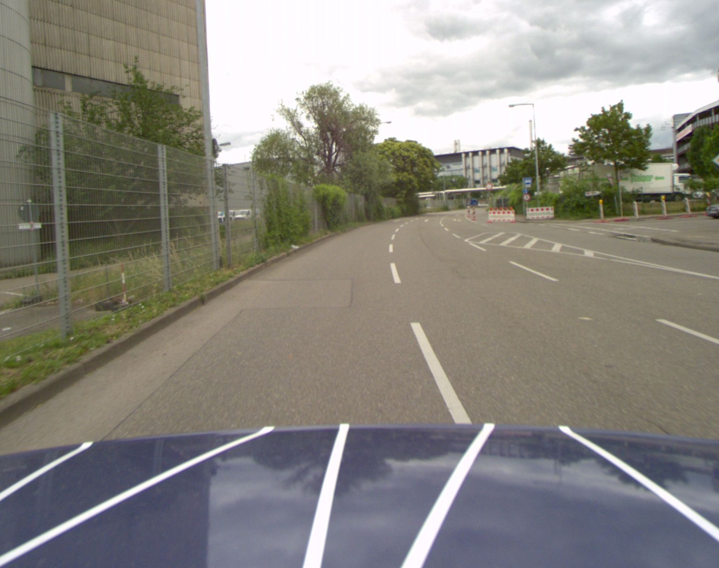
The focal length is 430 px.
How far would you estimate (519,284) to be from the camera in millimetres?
8874

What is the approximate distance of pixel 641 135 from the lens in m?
32.1

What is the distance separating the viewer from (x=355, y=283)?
9.19 meters

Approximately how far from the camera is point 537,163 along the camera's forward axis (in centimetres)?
4307

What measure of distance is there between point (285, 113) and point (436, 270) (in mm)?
37812

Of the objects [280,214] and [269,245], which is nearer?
[269,245]

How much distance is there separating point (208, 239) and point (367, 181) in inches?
1331

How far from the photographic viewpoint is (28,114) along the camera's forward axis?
61.3 feet

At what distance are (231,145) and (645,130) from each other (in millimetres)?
33464

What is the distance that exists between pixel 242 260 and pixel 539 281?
7.10 metres

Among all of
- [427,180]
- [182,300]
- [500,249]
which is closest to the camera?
[182,300]

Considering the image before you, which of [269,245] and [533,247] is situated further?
[533,247]

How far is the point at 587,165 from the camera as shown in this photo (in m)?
36.3

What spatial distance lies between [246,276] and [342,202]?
1948 centimetres

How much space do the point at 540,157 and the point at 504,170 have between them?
17931mm

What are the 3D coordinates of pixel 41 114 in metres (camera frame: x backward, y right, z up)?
(-24.80, -19.99, 10.48)

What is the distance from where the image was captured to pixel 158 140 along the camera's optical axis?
22.2 metres

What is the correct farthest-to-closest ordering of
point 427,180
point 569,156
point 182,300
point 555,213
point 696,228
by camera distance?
point 427,180, point 569,156, point 555,213, point 696,228, point 182,300

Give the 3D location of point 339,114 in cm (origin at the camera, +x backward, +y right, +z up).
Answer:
(-4144, -200, 1722)

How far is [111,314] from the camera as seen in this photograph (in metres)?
5.63

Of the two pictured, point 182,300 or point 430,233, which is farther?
point 430,233

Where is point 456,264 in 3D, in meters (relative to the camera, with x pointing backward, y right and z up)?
(-11.69, 2.59, 0.56)

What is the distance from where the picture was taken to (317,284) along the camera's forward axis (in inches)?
379
